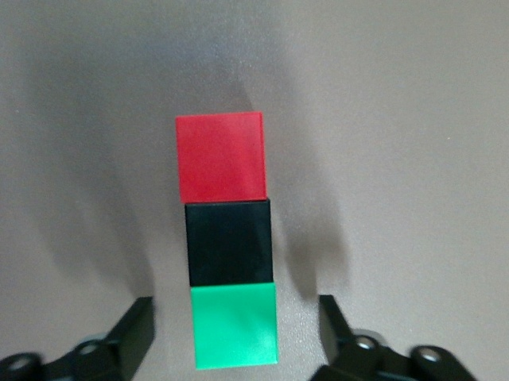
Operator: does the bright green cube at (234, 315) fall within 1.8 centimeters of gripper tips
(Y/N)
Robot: N.
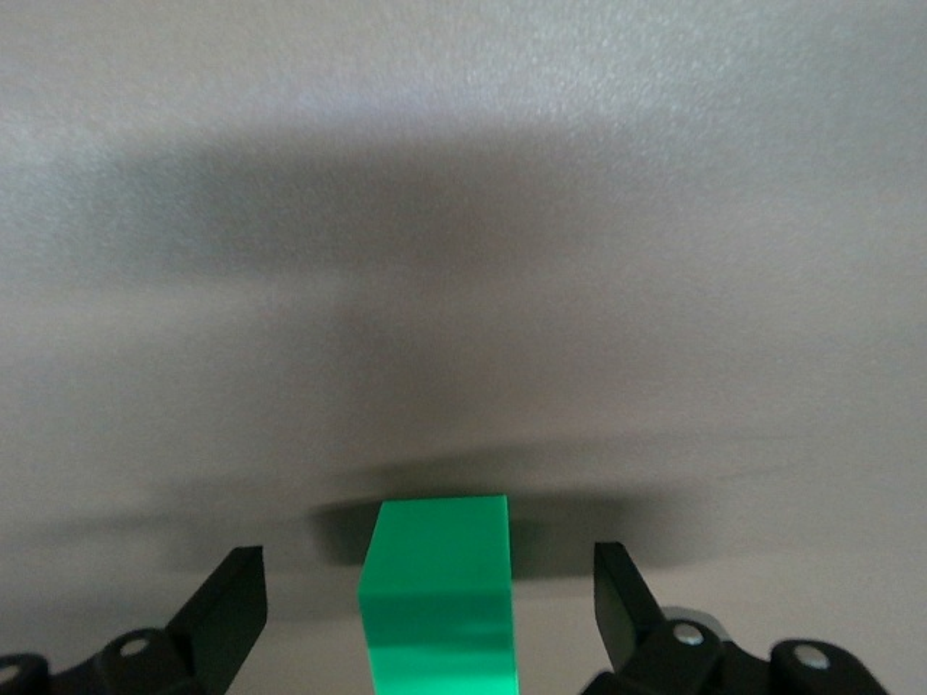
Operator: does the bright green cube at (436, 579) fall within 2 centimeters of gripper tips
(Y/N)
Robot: N.
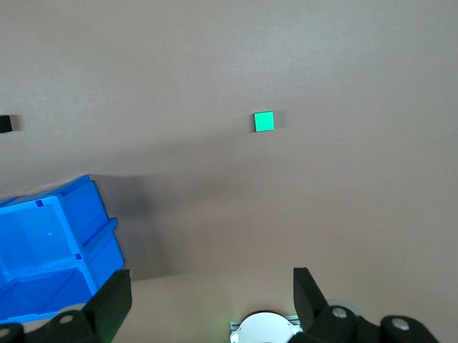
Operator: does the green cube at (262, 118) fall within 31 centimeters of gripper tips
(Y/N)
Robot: N.
